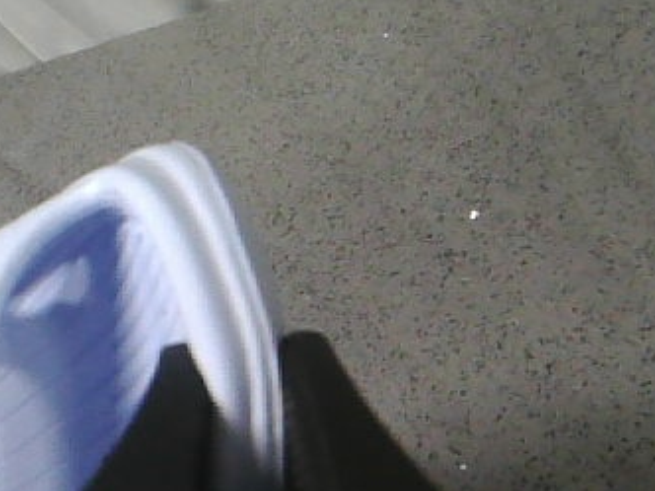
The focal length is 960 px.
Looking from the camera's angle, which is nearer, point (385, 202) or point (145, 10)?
point (385, 202)

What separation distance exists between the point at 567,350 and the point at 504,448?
48 mm

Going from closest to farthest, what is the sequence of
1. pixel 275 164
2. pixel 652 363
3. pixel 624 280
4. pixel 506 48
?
pixel 652 363, pixel 624 280, pixel 506 48, pixel 275 164

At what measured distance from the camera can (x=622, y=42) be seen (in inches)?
19.17

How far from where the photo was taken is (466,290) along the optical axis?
456mm

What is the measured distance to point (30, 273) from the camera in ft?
0.48

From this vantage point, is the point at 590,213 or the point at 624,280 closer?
the point at 624,280

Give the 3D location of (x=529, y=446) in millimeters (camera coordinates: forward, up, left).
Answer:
(397, -78, -78)

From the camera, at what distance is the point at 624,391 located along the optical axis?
0.39 m

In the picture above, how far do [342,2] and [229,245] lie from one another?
22.08 inches

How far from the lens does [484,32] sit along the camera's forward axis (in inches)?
21.62

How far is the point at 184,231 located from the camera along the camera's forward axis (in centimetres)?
11.5

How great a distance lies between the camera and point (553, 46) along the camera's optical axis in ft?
1.68

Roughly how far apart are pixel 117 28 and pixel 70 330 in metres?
0.70

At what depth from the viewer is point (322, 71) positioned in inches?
24.29

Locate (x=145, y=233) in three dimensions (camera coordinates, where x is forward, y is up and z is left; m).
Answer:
(0.142, 0.002, 0.027)

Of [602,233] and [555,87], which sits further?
[555,87]

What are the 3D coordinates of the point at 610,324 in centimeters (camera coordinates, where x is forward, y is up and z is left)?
(40.7, -3.1, -11.3)

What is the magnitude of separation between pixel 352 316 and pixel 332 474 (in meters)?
0.40

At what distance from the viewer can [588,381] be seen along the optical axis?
39.8 centimetres

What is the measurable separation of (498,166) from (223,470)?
41.4cm

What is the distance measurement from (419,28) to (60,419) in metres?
0.47

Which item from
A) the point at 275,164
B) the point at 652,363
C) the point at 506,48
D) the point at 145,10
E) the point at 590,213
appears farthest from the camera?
the point at 145,10
